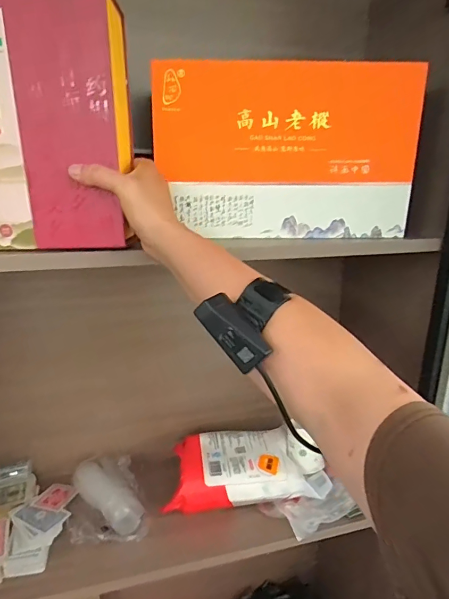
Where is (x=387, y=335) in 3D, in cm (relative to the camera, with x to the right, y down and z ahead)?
(28.1, 6.4, 73.0)

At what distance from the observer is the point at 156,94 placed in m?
0.532

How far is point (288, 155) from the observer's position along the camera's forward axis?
572mm

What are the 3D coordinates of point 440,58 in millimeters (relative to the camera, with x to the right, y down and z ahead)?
(310, -345, 623)

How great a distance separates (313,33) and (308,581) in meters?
1.262

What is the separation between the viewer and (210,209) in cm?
57.9

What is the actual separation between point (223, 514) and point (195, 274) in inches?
19.65

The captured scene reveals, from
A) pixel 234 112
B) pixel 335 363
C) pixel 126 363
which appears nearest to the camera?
pixel 335 363

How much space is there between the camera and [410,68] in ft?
1.863

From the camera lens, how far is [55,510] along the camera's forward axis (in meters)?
0.683

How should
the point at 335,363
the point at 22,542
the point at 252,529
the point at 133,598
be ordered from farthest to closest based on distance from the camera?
the point at 133,598
the point at 252,529
the point at 22,542
the point at 335,363

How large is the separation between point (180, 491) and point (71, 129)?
566mm

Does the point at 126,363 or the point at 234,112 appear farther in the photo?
the point at 126,363

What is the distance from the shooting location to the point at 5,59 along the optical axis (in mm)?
409

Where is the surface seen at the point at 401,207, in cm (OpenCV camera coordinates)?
(24.9, -12.9, 60.2)

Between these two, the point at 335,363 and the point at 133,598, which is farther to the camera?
the point at 133,598

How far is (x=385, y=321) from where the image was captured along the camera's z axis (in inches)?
28.32

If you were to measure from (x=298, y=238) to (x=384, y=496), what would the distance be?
38.4cm

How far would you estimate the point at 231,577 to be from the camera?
103.9 cm

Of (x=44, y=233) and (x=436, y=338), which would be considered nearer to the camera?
(x=44, y=233)

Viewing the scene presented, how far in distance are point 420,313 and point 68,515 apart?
64.8cm

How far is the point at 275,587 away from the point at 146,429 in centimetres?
55.6

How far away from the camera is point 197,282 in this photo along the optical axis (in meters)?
0.420
